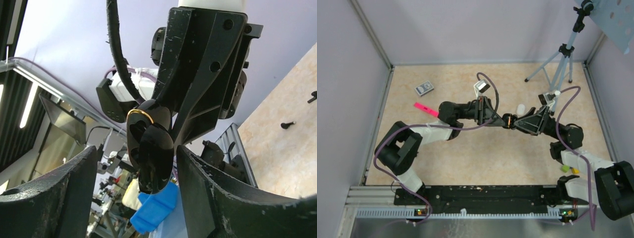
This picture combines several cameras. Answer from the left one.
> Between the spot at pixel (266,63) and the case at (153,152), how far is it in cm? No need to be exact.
74
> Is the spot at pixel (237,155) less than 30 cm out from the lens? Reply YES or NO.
NO
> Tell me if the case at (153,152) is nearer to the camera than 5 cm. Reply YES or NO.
NO
